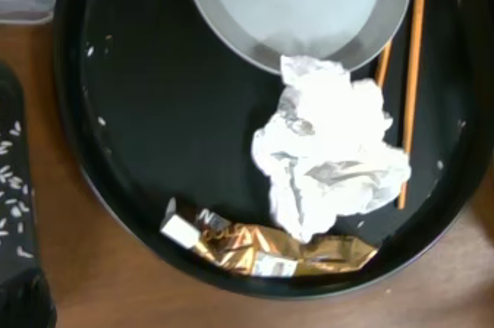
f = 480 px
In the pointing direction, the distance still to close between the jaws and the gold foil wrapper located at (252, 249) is 0.198 m.
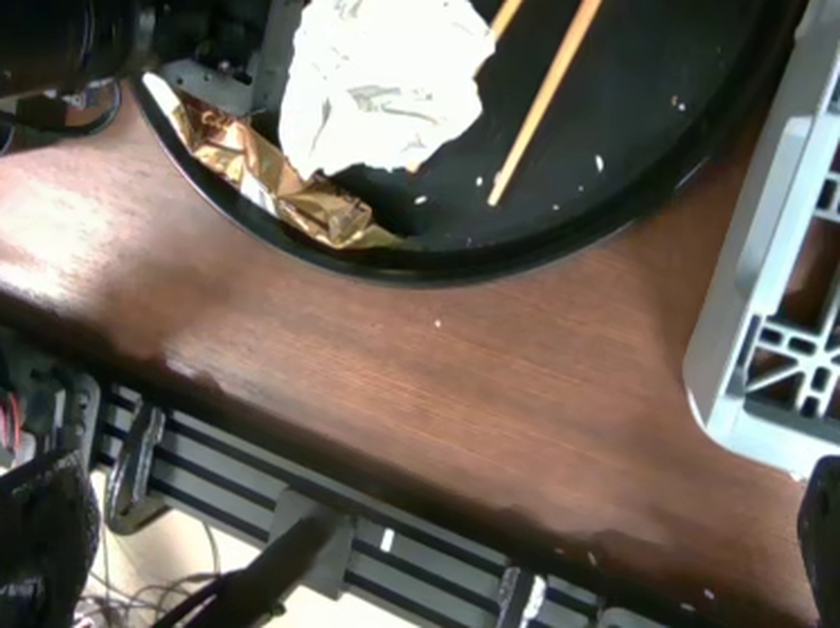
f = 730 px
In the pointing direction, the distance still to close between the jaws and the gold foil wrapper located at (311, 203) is 0.259 m.
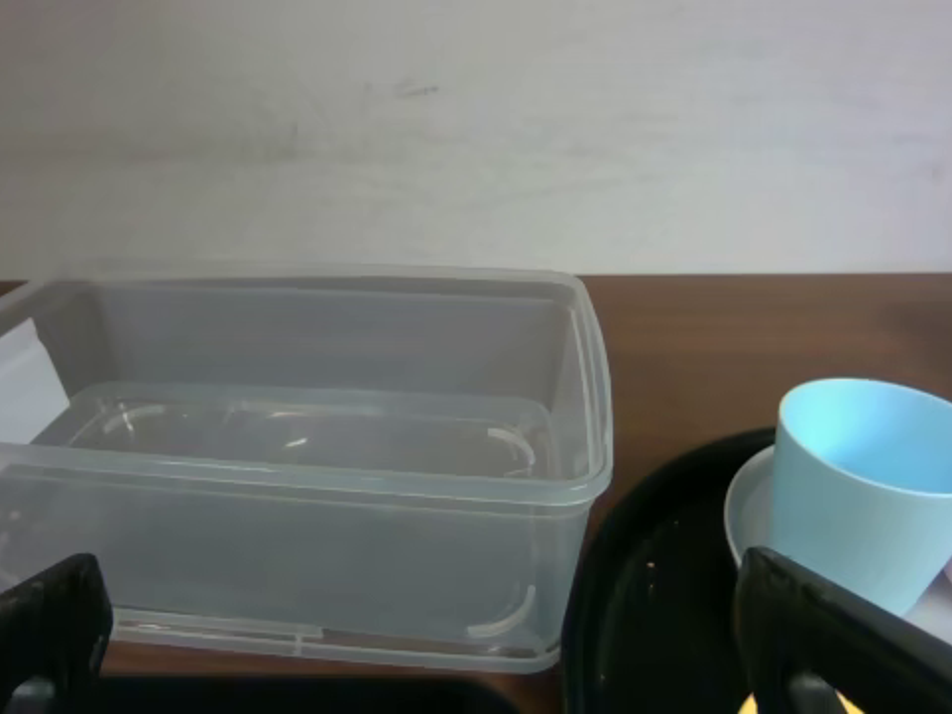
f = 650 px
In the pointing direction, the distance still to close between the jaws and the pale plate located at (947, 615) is 0.130 m.
